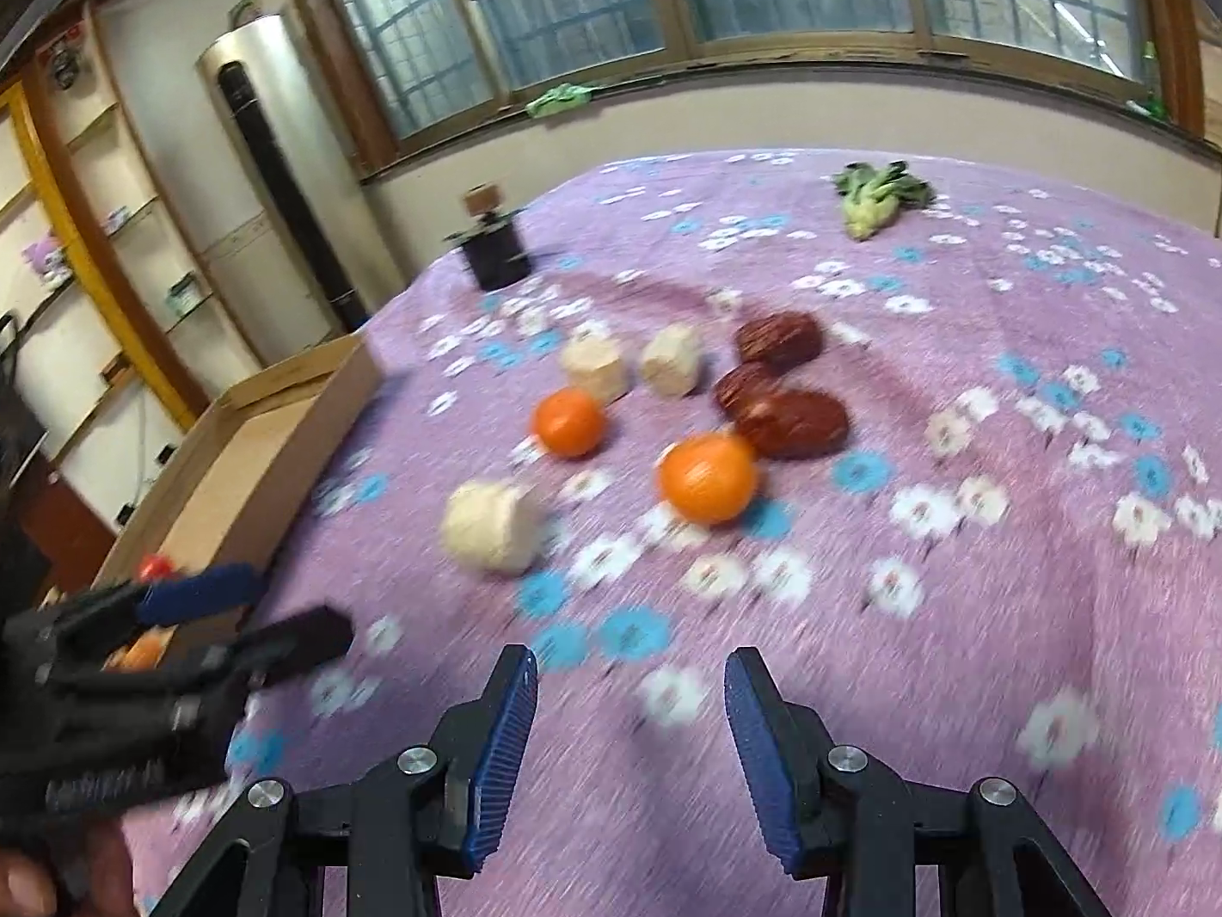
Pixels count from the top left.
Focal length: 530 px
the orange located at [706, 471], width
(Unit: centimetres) Best guess: 3.5 centimetres.
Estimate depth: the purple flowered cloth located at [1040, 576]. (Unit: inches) It's 5.4 inches away.
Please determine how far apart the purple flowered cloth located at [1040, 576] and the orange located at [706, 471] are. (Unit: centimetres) approx 12.5 centimetres
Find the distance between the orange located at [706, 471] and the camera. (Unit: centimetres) It's roughly 17.9 centimetres from the lens.
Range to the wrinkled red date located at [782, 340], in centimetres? I'd say 22.6 centimetres.
